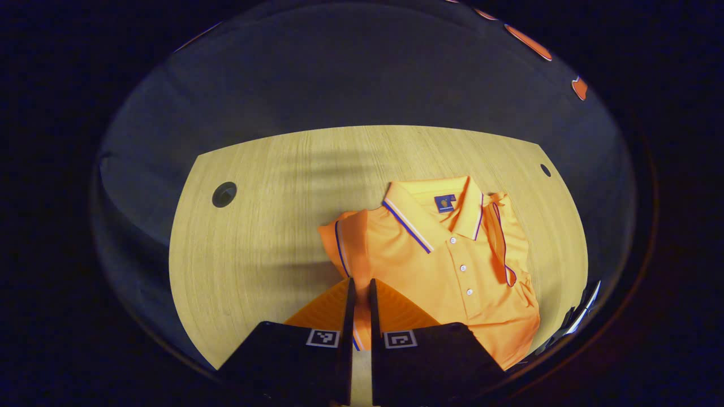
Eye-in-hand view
1. Please tell me the depth of pixel <318, 269> as seen from the camera. Give it in cm.
roughly 22.2 cm
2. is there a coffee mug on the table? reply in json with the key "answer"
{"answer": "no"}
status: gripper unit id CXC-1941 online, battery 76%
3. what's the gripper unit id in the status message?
it's CXC-1941
4. Estimate the distance between the camera and the orange polo shirt at <447, 271>. Give it in cm.
roughly 21.6 cm
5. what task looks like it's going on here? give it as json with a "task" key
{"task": "handling or folding a shirt on a table"}
6. Looking at this photo, what's the depth of the wooden counter at <254, 249>? Give it in cm.
roughly 22.9 cm
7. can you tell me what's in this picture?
a fisheye view of a two-jawed gripper over an orange polo shirt lying on a light wood table, with dark fabric behind it.
